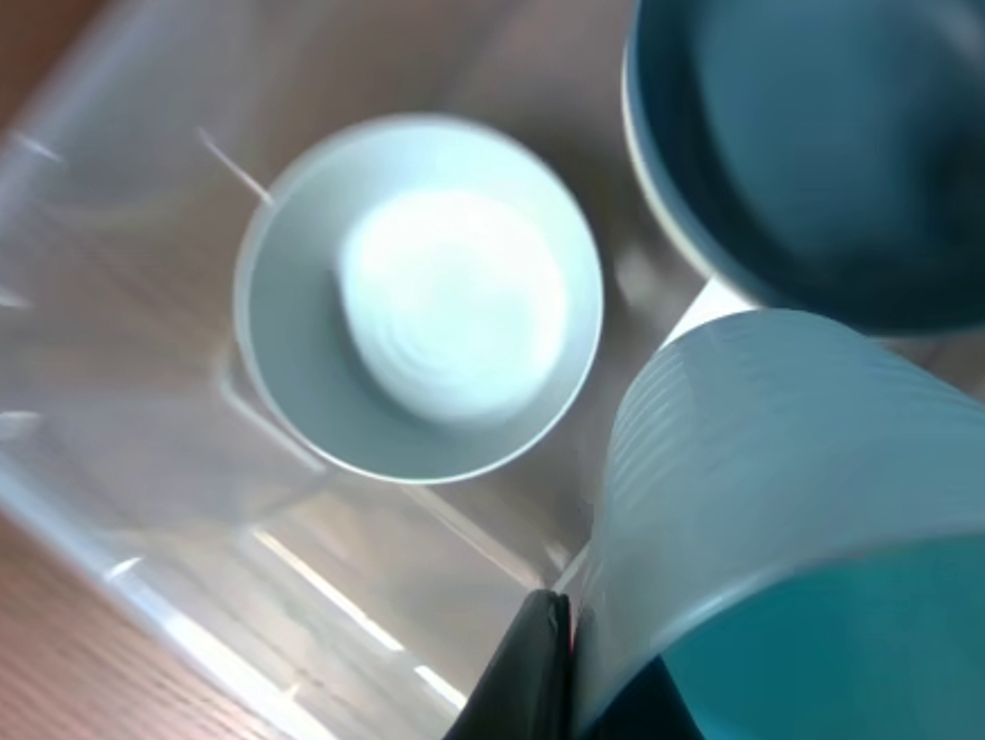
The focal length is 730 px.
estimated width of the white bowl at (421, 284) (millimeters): 127
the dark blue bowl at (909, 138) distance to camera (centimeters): 28
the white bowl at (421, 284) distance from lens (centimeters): 29
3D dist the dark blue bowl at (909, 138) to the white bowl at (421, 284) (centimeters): 20
